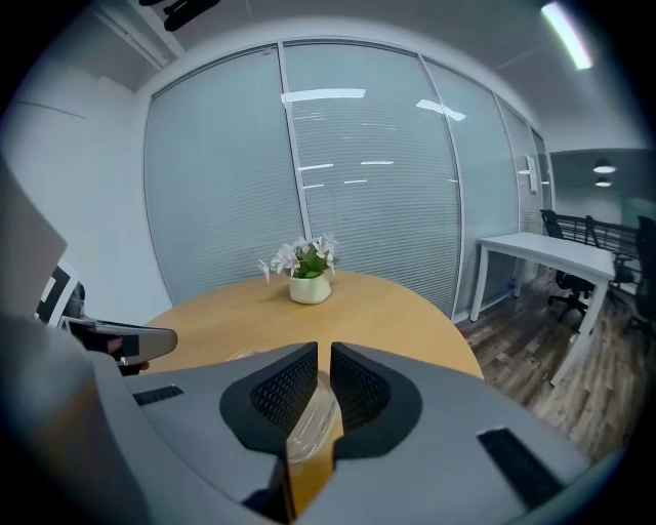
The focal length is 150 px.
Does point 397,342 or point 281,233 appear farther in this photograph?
point 281,233

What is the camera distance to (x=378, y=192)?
792 mm

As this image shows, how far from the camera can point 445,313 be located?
1.087 meters

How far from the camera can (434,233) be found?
88.7cm

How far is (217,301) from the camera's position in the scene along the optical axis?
535mm

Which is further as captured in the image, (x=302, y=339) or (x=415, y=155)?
(x=415, y=155)

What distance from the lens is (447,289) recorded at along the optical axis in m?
1.024

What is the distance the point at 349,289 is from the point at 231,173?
843 mm

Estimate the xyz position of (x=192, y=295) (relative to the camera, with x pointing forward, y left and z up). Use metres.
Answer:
(0.836, 0.890, -0.186)

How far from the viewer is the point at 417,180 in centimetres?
78.9

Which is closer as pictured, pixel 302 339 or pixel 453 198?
pixel 302 339

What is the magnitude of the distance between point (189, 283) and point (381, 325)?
3.706 ft

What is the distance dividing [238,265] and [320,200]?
1.910 ft

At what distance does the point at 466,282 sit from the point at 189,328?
172.6cm

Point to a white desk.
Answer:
[538, 251]

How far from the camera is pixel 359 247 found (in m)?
0.869

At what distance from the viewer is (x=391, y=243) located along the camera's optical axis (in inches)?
34.66

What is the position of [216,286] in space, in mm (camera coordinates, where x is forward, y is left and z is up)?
(835, 670, -115)

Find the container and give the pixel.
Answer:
(310, 419)
